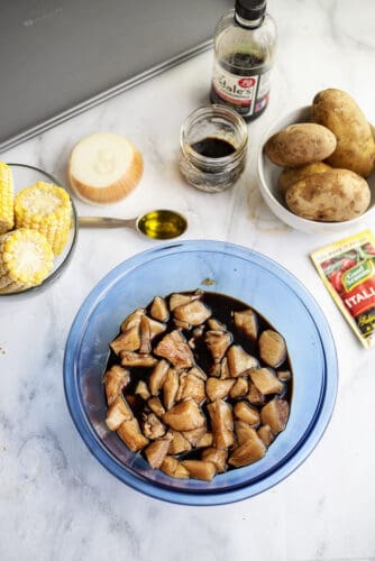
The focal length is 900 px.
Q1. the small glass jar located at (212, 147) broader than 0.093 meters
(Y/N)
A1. N

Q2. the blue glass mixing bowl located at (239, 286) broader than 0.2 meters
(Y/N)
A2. Y

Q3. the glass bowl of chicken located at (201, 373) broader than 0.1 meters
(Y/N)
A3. Y

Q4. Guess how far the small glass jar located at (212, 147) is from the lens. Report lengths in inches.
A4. 37.8 inches

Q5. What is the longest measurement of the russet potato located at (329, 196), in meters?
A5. 0.084 meters

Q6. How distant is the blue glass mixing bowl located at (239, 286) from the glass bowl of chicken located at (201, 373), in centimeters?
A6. 10.2 centimeters

